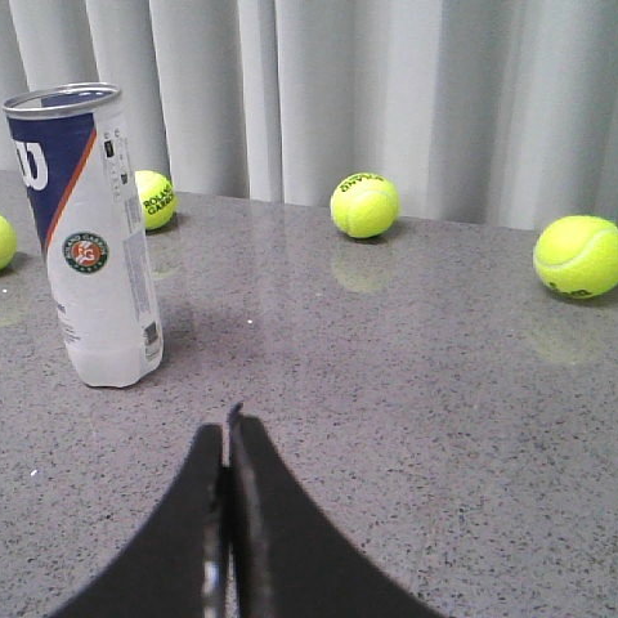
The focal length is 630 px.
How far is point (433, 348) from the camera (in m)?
0.488
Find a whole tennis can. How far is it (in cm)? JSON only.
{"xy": [66, 128], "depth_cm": 36.7}
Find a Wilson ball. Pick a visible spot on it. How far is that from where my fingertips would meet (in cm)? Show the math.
Where the fingertips would meet: pixel (235, 468), depth ≈ 11.7 cm
Wilson ball: pixel (365, 202), depth ≈ 63.7 cm
Ahead = object depth - fingertip depth = 63.7 - 11.7 = 52.0 cm
Right of the fingertips ≈ 14.4 cm
Down from the fingertips ≈ -12.4 cm
Distance = √(ahead² + right² + down²) = √(52.0² + 14.4² + (-12.4)²) = 55.4 cm
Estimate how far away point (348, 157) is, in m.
0.747
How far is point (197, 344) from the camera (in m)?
0.522
